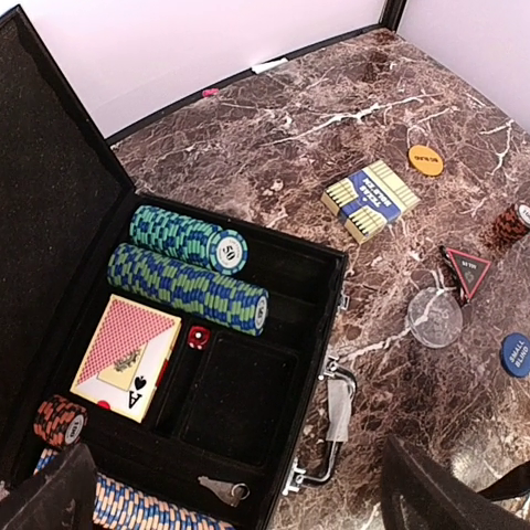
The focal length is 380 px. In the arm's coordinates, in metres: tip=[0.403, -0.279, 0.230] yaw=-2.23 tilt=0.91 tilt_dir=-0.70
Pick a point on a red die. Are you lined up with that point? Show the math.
Red die: pixel (198, 339)
Going straight down, the gripper lands at: (225, 457)
Offset right in the picture ≈ -0.022 m
Offset up in the picture ≈ 0.095 m
Picture right, in the arm's axes = (cos(yaw), sin(yaw)) = (cos(-2.23), sin(-2.23)) = (-0.612, -0.790)
Picture up, in the arm's axes = (-sin(yaw), cos(yaw)) = (0.790, -0.612)
Move = offset right × picture right + offset up × picture up = -0.022 × (-0.612, -0.790) + 0.095 × (0.790, -0.612) = (0.089, -0.041) m
Target = tip + move = (0.403, -0.279) + (0.089, -0.041) = (0.492, -0.320) m
Distance to move = √(0.089² + (-0.041)²) = 0.098 m
Lined up (within 0.02 m)? 0.098 ≥ 0.02, so no
